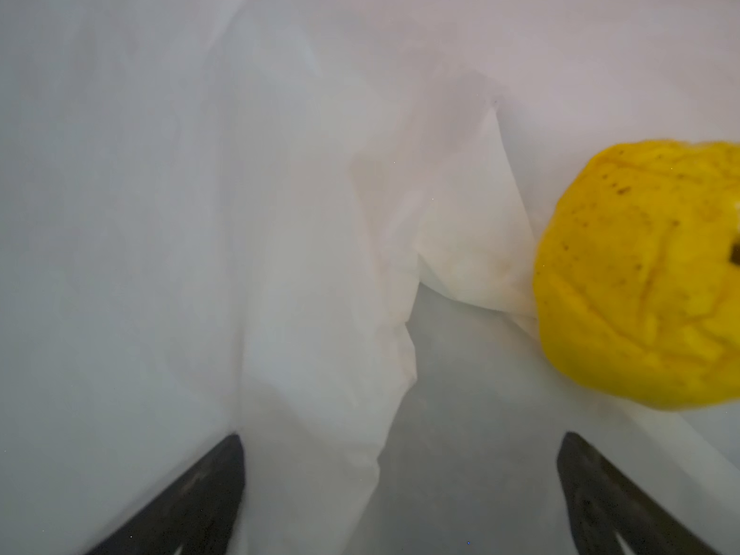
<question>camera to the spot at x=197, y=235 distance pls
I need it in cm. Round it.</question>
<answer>16 cm</answer>
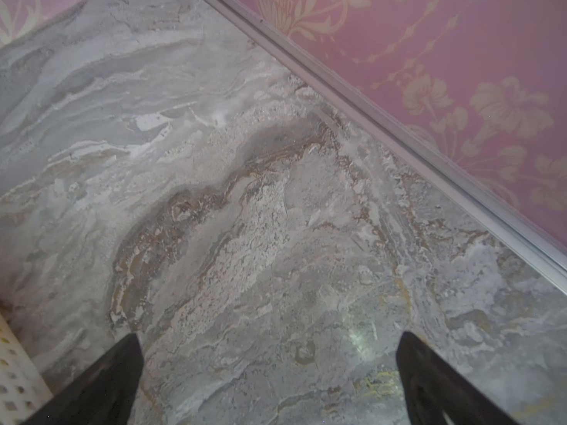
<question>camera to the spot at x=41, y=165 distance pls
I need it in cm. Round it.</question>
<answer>23 cm</answer>
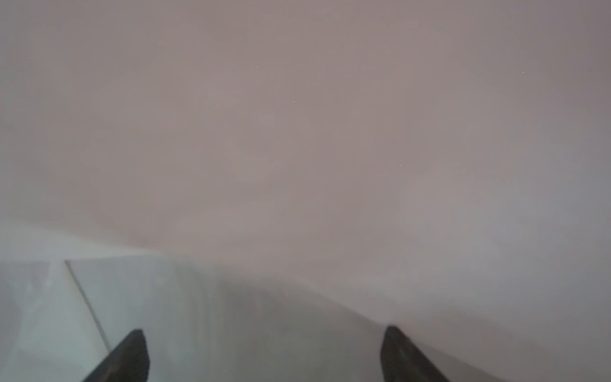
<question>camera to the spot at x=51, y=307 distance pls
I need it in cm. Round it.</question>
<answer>15 cm</answer>
